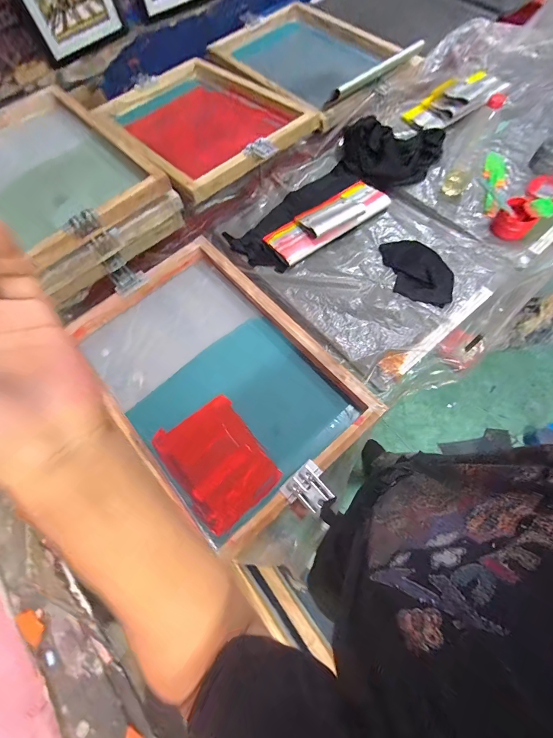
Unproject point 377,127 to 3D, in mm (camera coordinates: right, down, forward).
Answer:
(315, -754, 1009)

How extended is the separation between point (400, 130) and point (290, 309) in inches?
29.68

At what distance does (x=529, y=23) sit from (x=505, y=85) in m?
0.445

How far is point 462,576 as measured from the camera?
0.216 metres

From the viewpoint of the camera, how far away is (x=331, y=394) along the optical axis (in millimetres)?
714

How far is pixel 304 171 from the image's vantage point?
101.6 cm

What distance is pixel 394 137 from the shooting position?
103.0 centimetres

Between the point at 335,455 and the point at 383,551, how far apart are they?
0.326m

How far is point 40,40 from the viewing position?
1564mm

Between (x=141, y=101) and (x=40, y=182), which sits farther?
(x=141, y=101)

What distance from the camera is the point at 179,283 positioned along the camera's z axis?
2.733 feet

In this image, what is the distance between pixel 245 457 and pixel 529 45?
5.762 ft

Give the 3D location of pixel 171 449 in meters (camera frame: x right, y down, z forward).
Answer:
(-0.226, 0.172, 0.692)

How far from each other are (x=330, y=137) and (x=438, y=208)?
449 mm

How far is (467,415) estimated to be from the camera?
154.1 centimetres

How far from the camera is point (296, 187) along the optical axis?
0.991m

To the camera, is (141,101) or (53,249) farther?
(141,101)

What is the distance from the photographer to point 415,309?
2.555 feet

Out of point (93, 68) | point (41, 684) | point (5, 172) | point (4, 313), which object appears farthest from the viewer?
point (93, 68)

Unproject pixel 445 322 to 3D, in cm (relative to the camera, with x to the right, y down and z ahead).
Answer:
(40.2, -11.2, 77.1)

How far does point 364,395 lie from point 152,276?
0.617m

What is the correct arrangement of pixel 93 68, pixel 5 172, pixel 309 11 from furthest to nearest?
pixel 93 68, pixel 309 11, pixel 5 172

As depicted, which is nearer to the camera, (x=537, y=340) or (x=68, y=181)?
(x=68, y=181)
